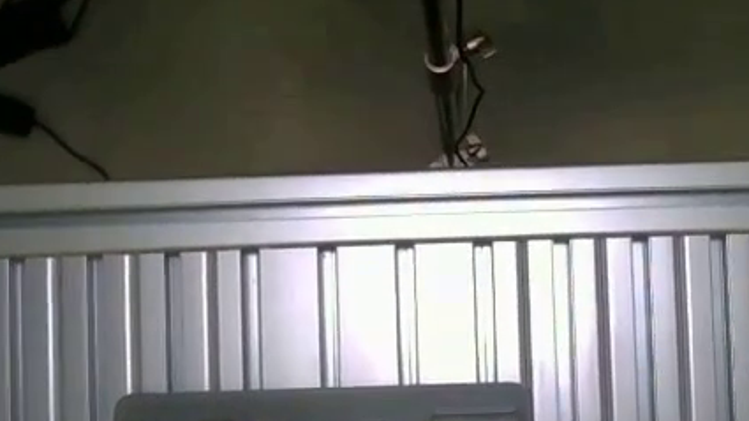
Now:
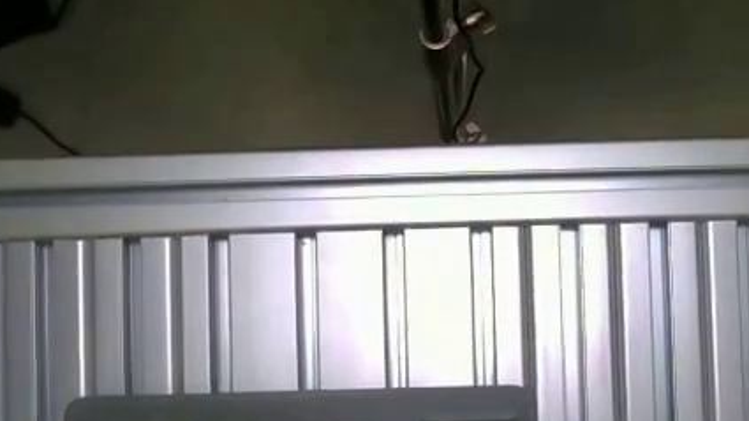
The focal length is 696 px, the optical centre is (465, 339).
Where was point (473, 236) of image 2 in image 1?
[475, 250]
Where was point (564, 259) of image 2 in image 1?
[557, 270]
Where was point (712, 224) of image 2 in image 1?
[688, 238]
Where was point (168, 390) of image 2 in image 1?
[205, 387]
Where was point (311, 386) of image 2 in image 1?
[332, 384]
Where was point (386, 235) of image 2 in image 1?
[398, 249]
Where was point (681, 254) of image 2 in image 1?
[660, 265]
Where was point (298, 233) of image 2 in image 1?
[320, 247]
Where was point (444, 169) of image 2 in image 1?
[450, 191]
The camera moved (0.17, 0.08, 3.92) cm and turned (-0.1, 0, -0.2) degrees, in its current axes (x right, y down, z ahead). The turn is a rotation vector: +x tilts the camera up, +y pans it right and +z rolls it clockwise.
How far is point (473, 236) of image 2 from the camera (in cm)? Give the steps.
Match in image 1: (475, 250)
Lens distortion: small
With the camera's turn undone = (475, 250) rotated by (0.1, 0, 0.2) degrees = (475, 249)
Disparity in y = 249 - 236 = 13 px
Pixels from centre = 249 - 339 = -90 px
Depth = (focal length × move down - pixels from centre × move ahead) / disparity = (696 × 0.08 - (-90) × 3.92) / 13 = (55.68 - (-352.8)) / 13 = 408.48 / 13 = 31.4 cm
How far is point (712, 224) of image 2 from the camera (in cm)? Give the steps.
Match in image 1: (688, 238)
Lens distortion: small
With the camera's turn undone = (688, 238) rotated by (0.1, 0, 0.2) degrees = (688, 238)
Disparity in x = 688 - 712 = -24 px
Pixels from centre = 688 - 465 = 223 px
Depth = (focal length × move right - pixels from centre × move ahead) / disparity = (696 × 0.17 - 223 × 3.92) / (-24) = (118.32 - 874.16) / (-24) = -755.84 / (-24) = 31.5 cm
